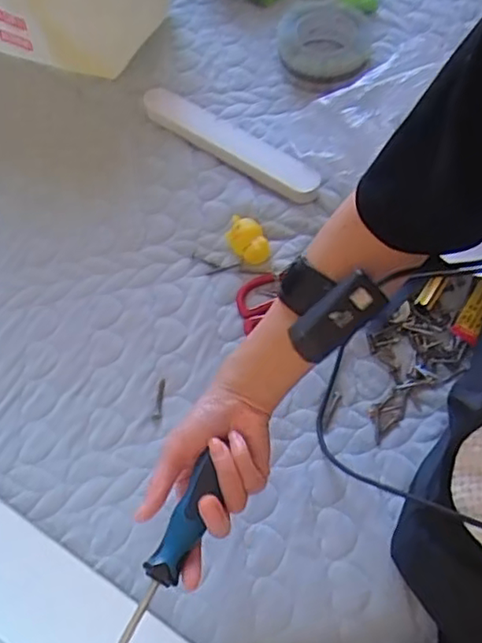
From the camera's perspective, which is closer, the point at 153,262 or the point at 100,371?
the point at 100,371

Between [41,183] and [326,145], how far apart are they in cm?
34.5

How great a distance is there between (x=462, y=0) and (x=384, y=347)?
0.577 m

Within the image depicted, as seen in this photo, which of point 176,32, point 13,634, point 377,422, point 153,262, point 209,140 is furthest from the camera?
point 176,32

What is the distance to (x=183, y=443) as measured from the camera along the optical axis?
468 millimetres

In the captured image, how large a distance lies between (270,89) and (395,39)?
19.3 cm

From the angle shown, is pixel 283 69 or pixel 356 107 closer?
pixel 356 107

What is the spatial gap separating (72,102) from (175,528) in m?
0.582

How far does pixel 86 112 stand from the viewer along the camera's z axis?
785mm

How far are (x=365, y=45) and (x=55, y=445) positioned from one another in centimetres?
62.5

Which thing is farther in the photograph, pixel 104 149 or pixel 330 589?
pixel 104 149

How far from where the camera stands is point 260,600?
51.7 centimetres

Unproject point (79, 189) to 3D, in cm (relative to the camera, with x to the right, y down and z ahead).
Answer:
(-19.5, -15.9, 74.5)

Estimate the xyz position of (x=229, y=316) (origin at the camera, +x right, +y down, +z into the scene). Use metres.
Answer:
(-0.012, -0.005, 0.649)

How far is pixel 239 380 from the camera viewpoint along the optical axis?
481 mm

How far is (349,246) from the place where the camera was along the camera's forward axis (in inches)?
17.76

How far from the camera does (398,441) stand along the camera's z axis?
588 millimetres

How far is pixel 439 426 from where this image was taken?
0.593m

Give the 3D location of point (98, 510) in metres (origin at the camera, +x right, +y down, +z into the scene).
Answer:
(-0.127, 0.168, 0.557)

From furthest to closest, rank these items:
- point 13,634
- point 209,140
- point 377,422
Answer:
point 209,140
point 377,422
point 13,634

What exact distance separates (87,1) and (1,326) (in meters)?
0.436

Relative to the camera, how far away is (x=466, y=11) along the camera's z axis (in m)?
0.878

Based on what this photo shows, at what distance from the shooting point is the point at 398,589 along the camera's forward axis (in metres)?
0.522
